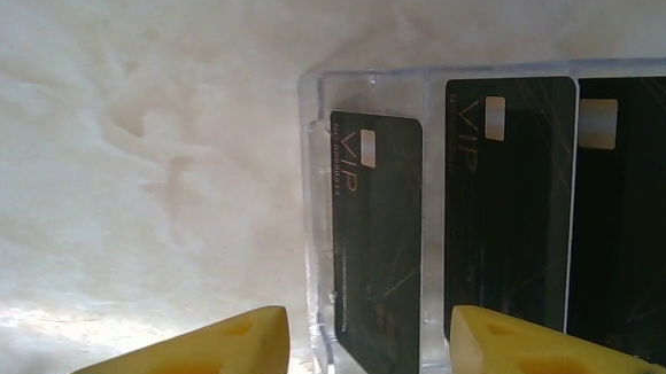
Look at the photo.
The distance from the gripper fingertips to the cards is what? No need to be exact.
4 centimeters

